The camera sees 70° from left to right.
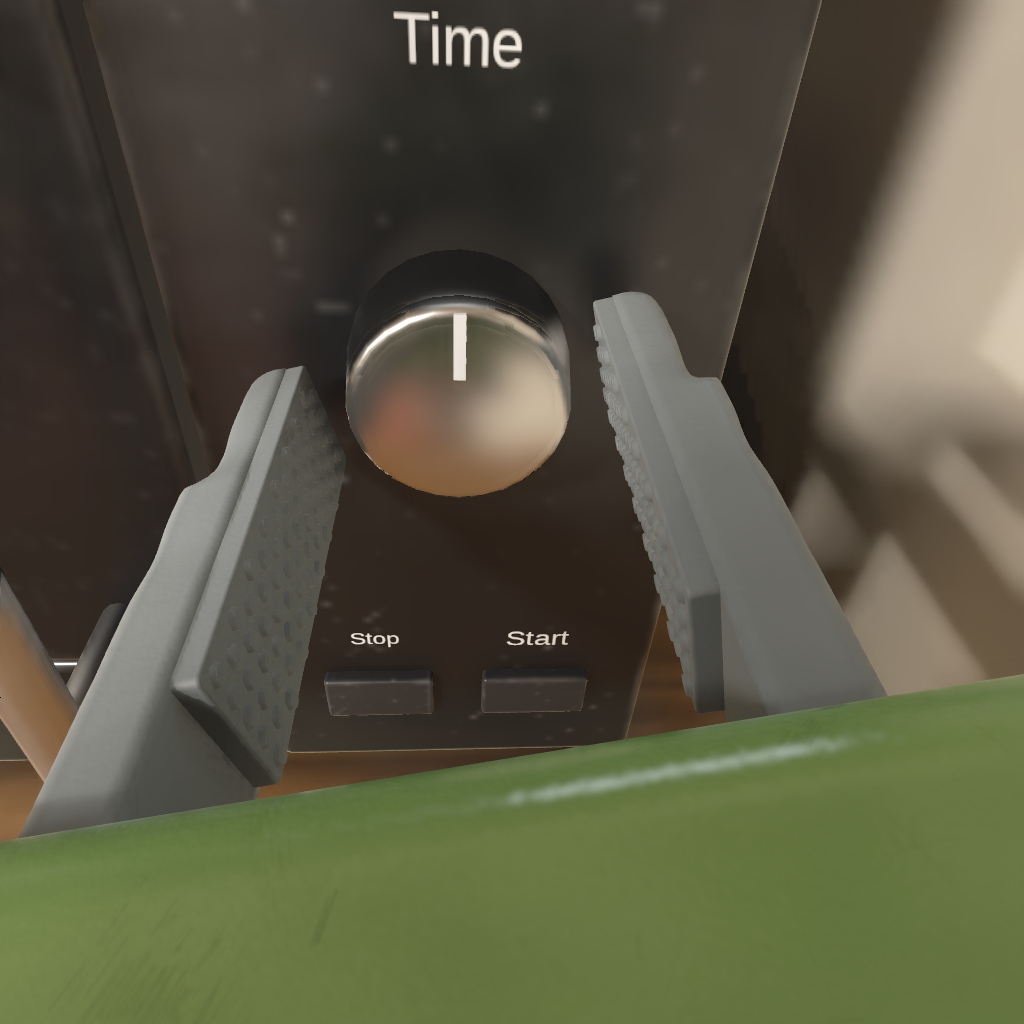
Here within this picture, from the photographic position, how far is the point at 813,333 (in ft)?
0.957

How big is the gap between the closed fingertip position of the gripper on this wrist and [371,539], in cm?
5.3

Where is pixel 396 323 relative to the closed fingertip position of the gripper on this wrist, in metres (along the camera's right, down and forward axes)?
(-0.009, 0.000, -0.026)

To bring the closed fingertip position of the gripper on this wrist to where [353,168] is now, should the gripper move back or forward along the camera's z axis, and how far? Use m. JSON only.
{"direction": "back", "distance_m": 0.022}

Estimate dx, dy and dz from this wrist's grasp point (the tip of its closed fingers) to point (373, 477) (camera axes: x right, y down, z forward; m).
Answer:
(-0.021, 0.022, 0.019)

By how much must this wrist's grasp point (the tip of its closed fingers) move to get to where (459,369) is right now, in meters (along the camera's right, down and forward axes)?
(0.001, 0.006, -0.023)

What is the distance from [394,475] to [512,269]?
1.68 inches

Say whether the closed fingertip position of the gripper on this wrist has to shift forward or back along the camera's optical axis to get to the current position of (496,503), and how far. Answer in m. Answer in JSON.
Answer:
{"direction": "forward", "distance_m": 0.026}

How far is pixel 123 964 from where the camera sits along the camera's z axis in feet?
0.144

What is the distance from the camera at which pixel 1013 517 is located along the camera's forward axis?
0.187 metres

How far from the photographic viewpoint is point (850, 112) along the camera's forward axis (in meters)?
0.265

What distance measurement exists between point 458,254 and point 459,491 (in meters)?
0.042

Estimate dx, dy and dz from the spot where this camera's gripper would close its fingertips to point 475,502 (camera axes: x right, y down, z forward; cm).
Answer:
(0.1, 2.7, 2.6)

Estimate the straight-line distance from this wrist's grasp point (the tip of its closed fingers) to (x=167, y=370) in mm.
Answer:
60

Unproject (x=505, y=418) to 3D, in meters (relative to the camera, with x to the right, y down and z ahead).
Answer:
(-0.001, -0.016, 0.128)

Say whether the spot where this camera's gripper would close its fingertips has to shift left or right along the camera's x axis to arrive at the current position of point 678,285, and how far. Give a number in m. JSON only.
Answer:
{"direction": "right", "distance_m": 0.041}

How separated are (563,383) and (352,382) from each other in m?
0.036

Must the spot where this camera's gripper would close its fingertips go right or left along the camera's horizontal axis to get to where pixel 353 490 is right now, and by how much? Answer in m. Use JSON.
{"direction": "left", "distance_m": 0.026}

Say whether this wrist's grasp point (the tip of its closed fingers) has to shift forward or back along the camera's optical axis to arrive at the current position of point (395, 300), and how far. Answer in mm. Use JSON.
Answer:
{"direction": "back", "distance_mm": 22}

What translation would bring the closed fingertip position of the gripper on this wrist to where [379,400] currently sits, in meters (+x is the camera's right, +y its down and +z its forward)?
(-0.013, 0.011, -0.018)
